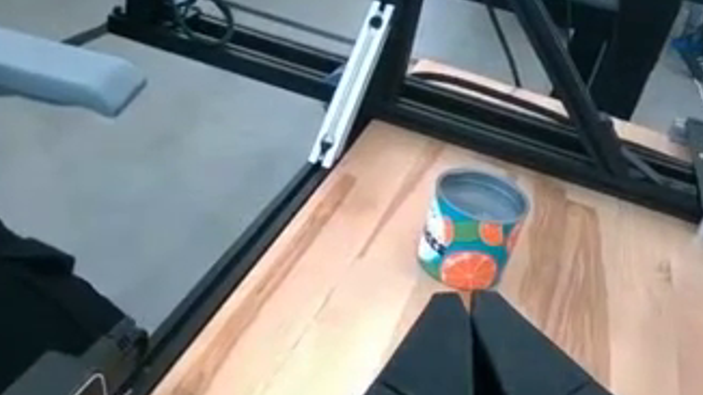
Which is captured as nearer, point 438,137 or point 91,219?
point 438,137

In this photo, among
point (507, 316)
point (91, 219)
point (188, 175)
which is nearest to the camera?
point (507, 316)

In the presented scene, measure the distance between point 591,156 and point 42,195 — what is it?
1.561m

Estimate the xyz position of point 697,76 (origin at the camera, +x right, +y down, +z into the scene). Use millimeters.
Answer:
(1741, -606, 3449)

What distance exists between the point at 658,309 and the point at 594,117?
184 millimetres

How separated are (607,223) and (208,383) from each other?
363 millimetres

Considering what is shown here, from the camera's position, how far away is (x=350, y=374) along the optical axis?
1.281ft

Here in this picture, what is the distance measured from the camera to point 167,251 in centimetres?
170.4

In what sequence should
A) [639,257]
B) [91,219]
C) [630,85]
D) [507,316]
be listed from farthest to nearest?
[91,219], [630,85], [639,257], [507,316]

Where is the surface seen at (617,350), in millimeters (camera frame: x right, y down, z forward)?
(174, 100, 448)

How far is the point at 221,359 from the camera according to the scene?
0.384m

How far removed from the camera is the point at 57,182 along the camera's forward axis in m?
1.875

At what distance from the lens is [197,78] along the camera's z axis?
251.3cm

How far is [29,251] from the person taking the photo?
2.140 ft

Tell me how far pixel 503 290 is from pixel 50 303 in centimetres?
38.6

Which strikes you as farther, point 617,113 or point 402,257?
point 617,113

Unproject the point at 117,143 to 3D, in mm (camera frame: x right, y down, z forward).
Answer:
(-677, -156, 2073)

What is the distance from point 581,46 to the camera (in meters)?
1.006

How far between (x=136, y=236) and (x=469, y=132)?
127.1 centimetres

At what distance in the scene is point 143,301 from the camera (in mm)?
1550

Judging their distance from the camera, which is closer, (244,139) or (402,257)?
(402,257)

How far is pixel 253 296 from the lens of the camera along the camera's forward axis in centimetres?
43.0

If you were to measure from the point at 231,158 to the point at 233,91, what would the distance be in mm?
457
